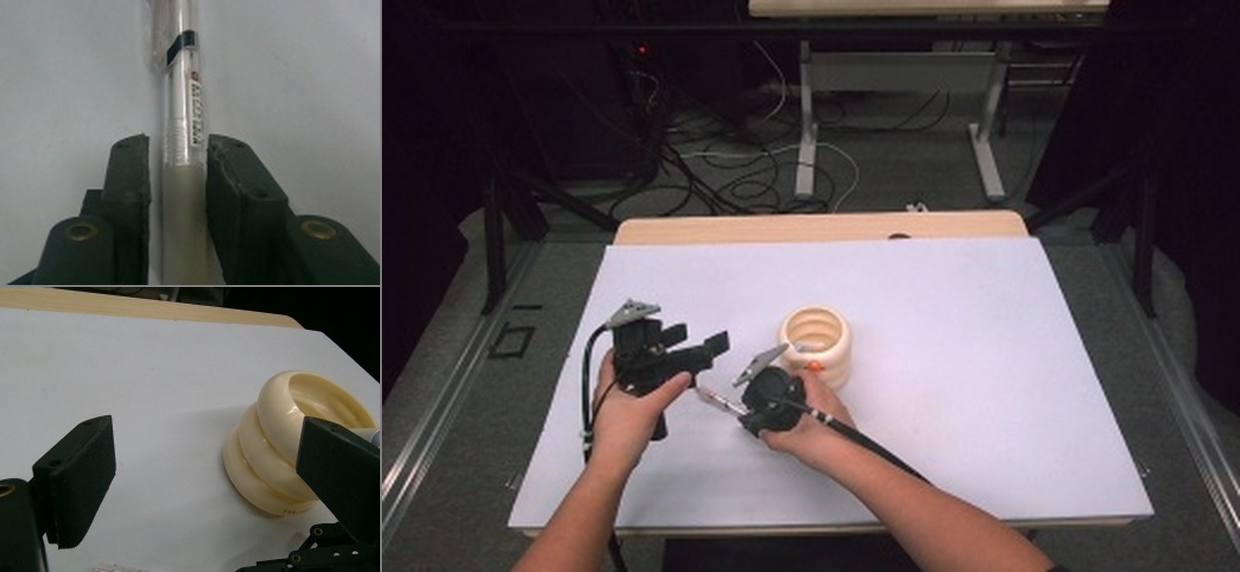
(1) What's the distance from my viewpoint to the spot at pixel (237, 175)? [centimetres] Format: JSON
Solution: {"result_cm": 7.7}
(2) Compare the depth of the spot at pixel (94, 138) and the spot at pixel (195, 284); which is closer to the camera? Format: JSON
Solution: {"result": "spot at pixel (195, 284)"}
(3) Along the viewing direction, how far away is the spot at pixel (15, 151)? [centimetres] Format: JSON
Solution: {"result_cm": 11.5}
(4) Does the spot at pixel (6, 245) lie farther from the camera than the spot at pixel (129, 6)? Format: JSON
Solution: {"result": false}
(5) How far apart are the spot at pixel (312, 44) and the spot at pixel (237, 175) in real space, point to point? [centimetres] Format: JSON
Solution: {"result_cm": 7.4}
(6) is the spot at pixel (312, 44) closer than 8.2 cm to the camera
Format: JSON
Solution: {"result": false}
